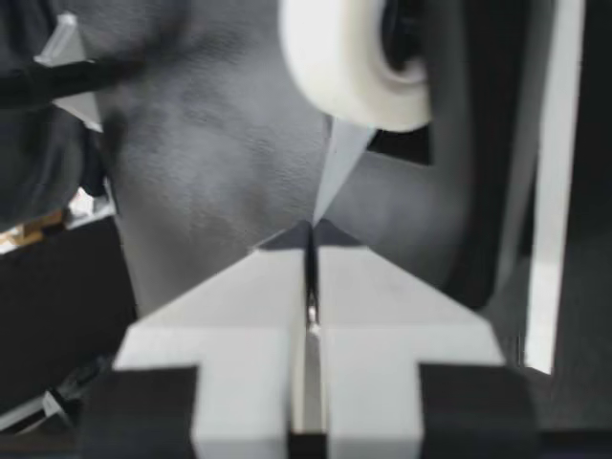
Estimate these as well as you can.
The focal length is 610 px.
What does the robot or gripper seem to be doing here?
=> Possibly gripping or pulling a strip
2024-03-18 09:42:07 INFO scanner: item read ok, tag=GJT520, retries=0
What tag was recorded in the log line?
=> GJT520
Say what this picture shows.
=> A blurry close-up shows two pale gripper fingers meeting near a thin strip that hangs below a white roll, against a dark grey surface.
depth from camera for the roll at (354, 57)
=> About 13.6 cm.
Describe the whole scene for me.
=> Two pale gripper fingers with dark bases come up from the bottom of the view and meet near the middle, just below a thin, light strip. Above them is a rounded white roll beside dark parts, with a long pale bar running down the right side. The background is mostly dark grey, with black objects and a few small light and brownish items at the left.
